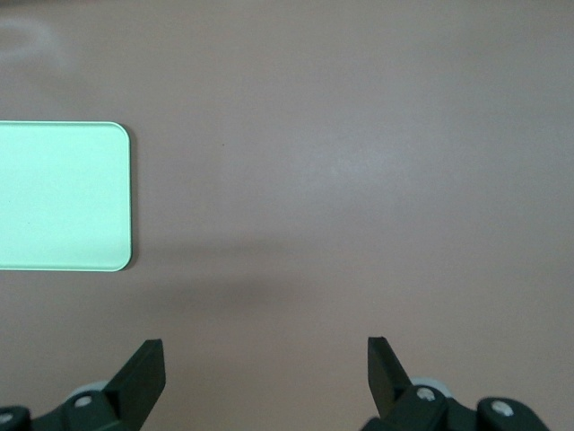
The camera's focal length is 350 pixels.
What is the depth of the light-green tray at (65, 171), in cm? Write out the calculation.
Physical size ≈ 26.4 cm
Edge pixels: (65, 122), (65, 269)
Size in pixels = 269 - 122 = 147 px
Distance = focal length · physical size / size in pixels = 350 · 26.4 / 147 = 62.9 cm
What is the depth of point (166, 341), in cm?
63.3
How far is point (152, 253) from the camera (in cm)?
62.5
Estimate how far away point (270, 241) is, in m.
0.620
